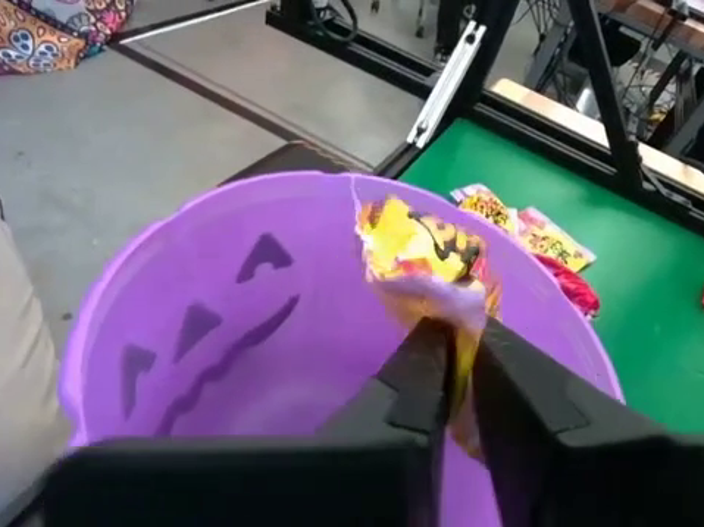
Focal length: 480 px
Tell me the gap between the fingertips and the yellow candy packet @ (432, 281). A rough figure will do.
2 cm in a straight line.
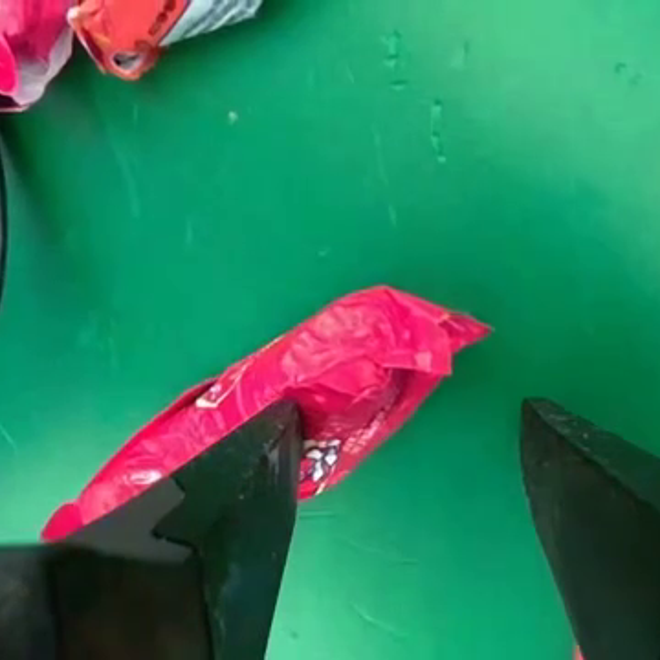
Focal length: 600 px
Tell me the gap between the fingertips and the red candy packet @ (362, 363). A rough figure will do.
2 cm in a straight line.
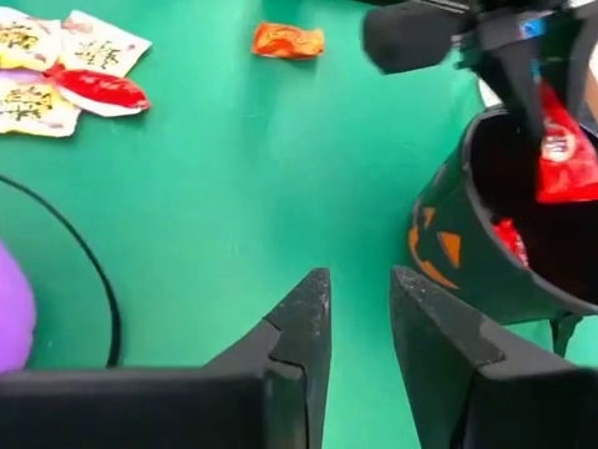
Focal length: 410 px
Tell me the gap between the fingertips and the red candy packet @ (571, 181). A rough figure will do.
19 cm in a straight line.
